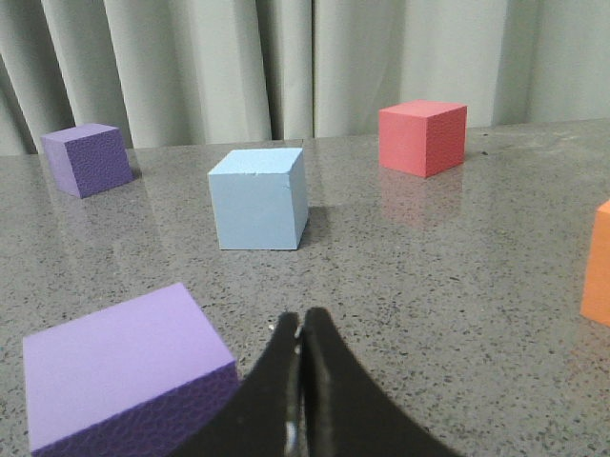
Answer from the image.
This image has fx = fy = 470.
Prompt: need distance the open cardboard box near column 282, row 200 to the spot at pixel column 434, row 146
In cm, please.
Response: No open cardboard box in this image.

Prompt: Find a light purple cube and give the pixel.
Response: column 124, row 367

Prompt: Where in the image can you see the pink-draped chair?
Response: Not in view.

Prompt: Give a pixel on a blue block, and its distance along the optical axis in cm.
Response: column 258, row 198, 33.3 centimeters

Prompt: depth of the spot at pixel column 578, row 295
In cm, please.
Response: 26.8

